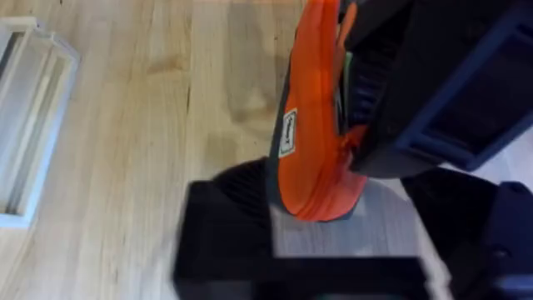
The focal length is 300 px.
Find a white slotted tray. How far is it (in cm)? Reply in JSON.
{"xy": [30, 125], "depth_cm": 30.0}
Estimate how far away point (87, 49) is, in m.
0.341
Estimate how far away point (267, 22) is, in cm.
34.0
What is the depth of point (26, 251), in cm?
27.9
